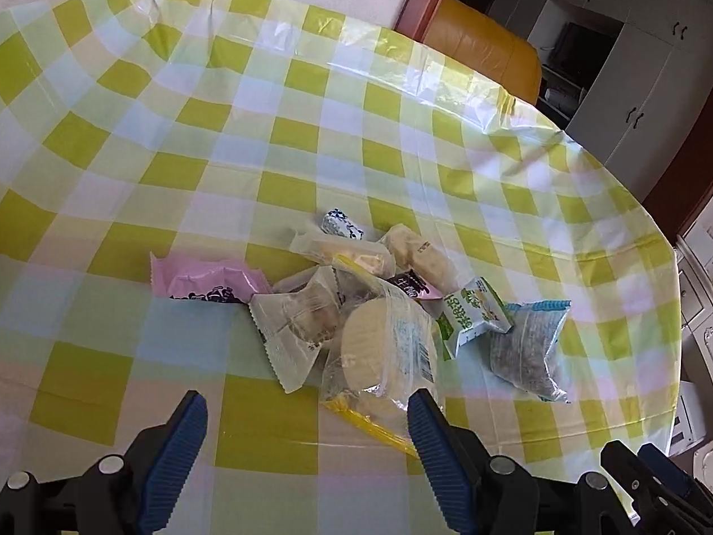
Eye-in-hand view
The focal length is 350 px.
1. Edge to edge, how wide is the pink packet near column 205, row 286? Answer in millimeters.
Edge to edge, the pink packet near column 205, row 286 spans 24 mm.
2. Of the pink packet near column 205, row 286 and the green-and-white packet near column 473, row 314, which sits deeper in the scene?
Comparing the pink packet near column 205, row 286 with the green-and-white packet near column 473, row 314, the object at greater depth is the green-and-white packet.
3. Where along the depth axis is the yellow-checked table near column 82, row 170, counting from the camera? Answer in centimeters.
The z-distance from the camera to the yellow-checked table near column 82, row 170 is 25.1 cm.
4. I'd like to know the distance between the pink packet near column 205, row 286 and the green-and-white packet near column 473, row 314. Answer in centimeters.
The green-and-white packet near column 473, row 314 lies at a distance from the pink packet near column 205, row 286 of about 19.2 cm.
